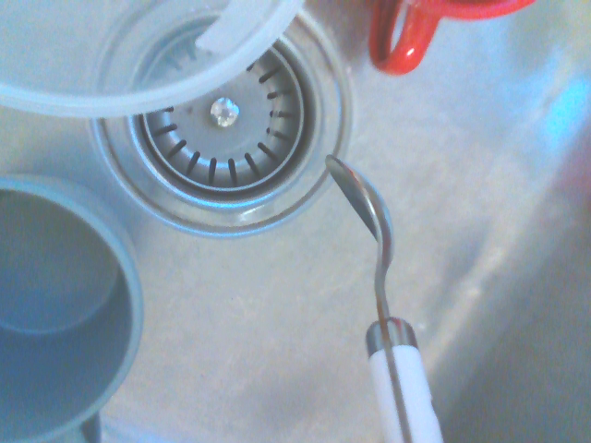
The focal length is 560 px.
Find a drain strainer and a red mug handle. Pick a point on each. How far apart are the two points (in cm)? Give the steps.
Drain strainer: pixel (217, 125), depth ≈ 27.6 cm
Red mug handle: pixel (406, 41), depth ≈ 23.4 cm
Offset across the image ≈ 8.9 cm
Depth offset = 27.6 − 23.4 = 4.2 cm
Distance = √(offset across the image² + depth offset²) = √(8.9² + 4.2²) = 9.8 cm
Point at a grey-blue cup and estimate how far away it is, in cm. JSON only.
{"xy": [56, 305], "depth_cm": 27.1}
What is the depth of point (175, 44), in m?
0.251
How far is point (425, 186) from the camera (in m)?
0.285
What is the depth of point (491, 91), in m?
0.278
